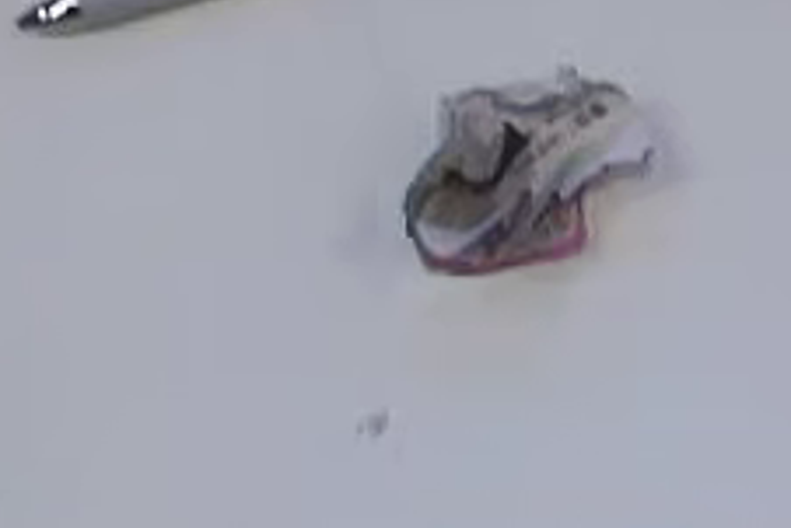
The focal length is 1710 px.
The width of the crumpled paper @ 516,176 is 4 cm.
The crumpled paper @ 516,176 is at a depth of 35 cm.
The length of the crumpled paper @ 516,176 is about 5 cm.
